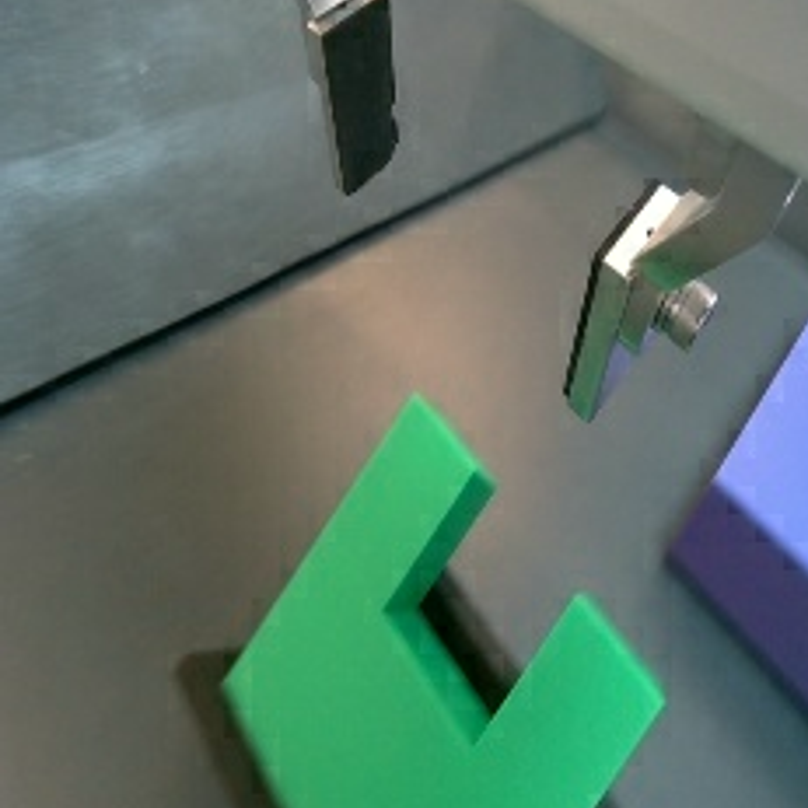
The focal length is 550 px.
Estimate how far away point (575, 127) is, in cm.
51.6
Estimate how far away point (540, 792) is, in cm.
14.4
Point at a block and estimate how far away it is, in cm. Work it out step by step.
Position in the image: (348, 701)
Endpoints: (299, 573), (610, 780)
Span in the image = √((610 - 299)² + (780 - 573)²) = 374 px
Actual span ≈ 10.4 cm
Distance = focal length · actual span / span in the image = 550 · 10.4 / 374 = 15.3 cm
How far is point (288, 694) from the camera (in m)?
0.174
